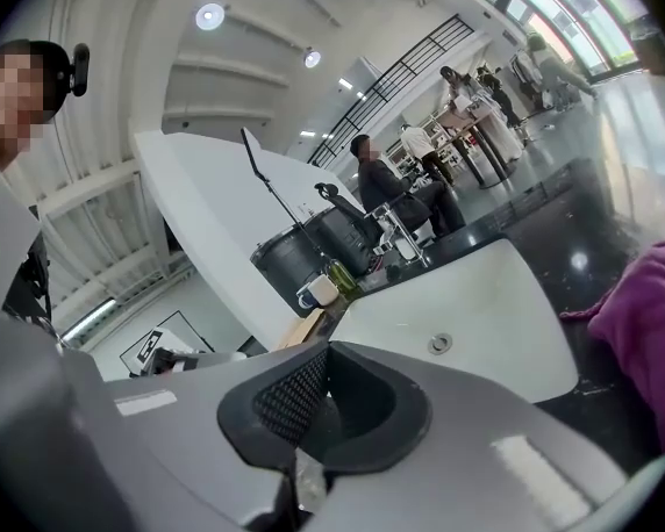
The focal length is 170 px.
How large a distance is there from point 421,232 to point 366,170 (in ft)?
2.893

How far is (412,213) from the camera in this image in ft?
3.901

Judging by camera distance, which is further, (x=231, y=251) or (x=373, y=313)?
(x=231, y=251)

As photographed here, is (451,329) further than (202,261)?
No

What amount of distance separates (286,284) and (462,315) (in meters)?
1.259

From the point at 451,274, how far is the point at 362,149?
52.88 inches

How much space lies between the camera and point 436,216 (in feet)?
4.574

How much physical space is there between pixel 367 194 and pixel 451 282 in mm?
1086

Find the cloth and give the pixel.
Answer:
[652, 335]

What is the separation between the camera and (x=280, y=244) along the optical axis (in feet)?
4.625

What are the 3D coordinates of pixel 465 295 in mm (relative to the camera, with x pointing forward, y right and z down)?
(335, 294, 68)

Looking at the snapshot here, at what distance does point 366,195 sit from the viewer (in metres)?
1.282

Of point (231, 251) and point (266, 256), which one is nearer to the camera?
point (231, 251)

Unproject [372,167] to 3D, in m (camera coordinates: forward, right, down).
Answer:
(1.156, 0.295, -0.713)

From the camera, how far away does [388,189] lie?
1.131 meters

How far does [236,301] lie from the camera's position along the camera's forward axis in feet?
2.976

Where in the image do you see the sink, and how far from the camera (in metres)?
[478,300], 0.316 metres

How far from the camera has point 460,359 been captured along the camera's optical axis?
0.291m

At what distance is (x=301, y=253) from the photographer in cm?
149.4
